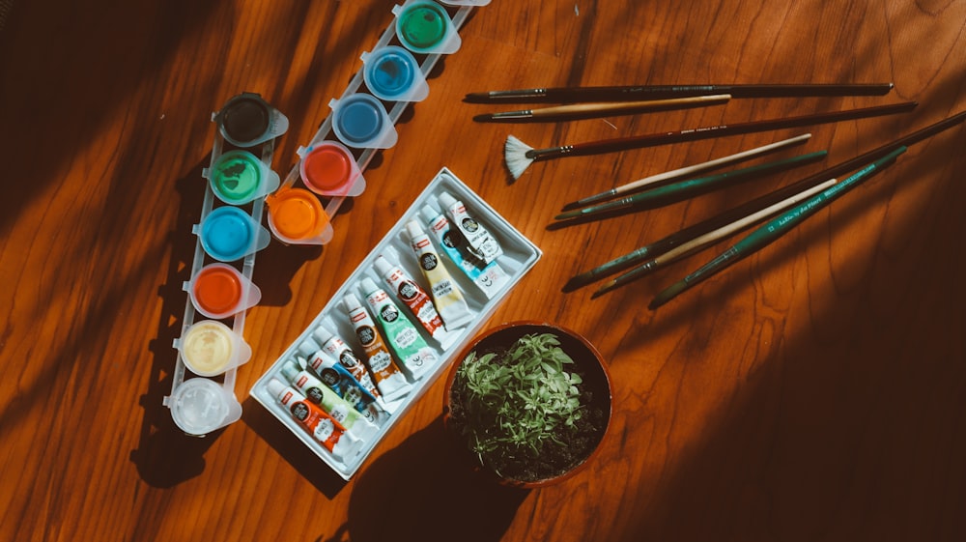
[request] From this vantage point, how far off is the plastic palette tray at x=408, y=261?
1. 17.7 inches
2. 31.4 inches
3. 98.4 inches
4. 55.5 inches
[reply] 1.
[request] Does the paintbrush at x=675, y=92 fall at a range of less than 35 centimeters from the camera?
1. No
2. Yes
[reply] 1.
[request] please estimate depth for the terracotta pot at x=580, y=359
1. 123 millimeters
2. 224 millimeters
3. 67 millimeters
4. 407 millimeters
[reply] 4.
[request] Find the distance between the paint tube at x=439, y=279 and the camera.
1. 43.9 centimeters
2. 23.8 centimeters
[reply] 1.
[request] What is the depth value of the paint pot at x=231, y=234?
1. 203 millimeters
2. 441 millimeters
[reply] 2.
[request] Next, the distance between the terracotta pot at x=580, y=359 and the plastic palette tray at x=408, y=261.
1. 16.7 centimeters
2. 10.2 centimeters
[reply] 2.
